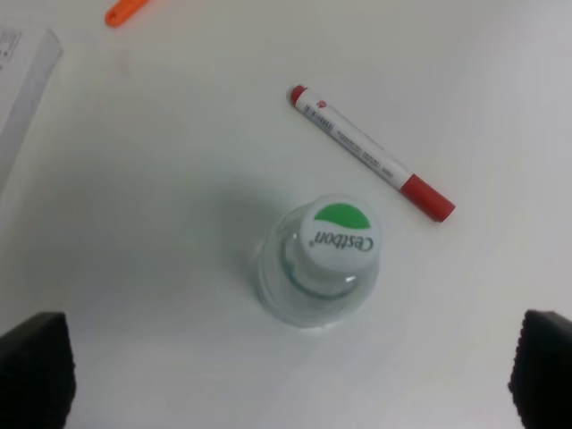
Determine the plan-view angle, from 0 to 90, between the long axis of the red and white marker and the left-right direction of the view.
41°
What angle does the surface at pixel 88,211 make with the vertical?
90°
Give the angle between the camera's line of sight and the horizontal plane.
74°
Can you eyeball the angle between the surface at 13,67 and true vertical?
88°
